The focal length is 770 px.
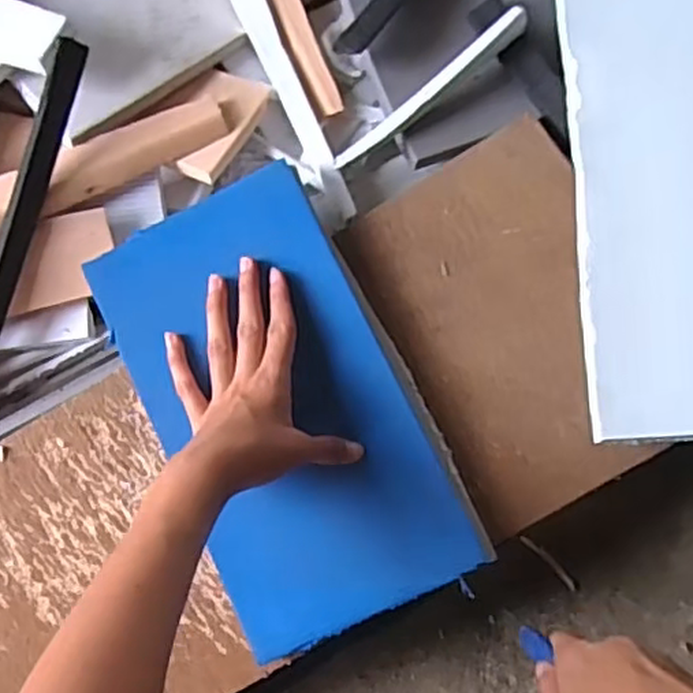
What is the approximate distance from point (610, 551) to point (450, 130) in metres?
0.310

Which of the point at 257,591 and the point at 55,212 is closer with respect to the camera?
the point at 257,591

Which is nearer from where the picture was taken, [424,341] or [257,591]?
[257,591]

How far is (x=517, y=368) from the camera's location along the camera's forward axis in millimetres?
510

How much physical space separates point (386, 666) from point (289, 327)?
0.257 metres

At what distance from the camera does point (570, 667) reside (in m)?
0.389

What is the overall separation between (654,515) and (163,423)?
347 millimetres

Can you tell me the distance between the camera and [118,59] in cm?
56.6

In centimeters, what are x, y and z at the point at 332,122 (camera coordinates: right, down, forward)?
(-1.6, -15.0, 56.6)

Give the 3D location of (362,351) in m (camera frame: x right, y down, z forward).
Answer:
(0.006, 0.007, 0.491)

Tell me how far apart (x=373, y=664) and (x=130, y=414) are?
25.0 centimetres

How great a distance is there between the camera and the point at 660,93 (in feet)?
1.741

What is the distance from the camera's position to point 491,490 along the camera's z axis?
1.645ft

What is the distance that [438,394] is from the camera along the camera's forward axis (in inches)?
20.23

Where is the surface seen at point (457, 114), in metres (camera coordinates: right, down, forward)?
(0.067, -0.151, 0.570)

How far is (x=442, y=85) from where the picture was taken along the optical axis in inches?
21.57

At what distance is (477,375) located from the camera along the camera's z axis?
0.512 metres

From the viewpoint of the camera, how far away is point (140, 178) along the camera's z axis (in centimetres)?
53.4

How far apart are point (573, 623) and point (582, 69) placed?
0.362 metres

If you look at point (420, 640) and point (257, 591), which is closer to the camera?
point (257, 591)

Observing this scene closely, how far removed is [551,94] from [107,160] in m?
0.293
